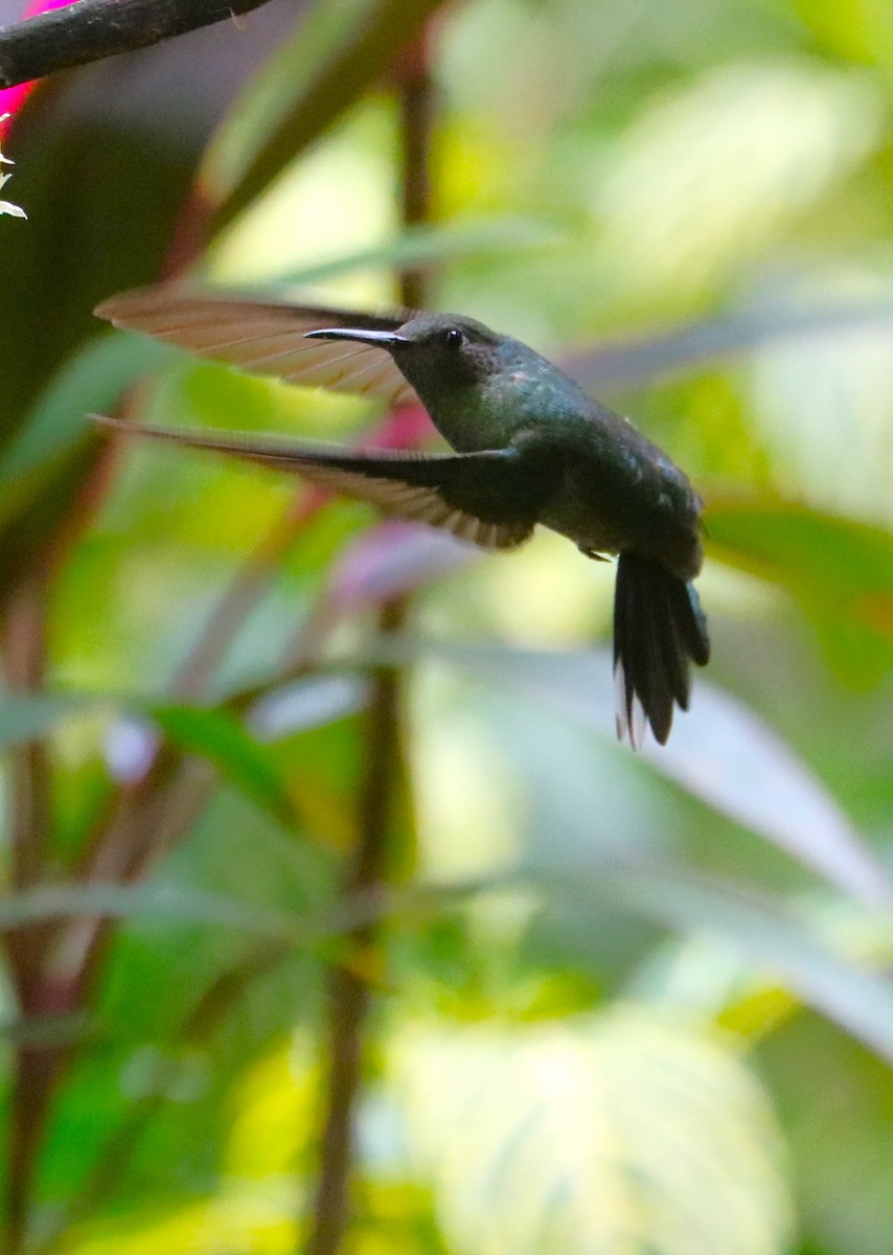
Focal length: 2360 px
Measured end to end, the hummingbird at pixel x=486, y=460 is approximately ten centimetres.
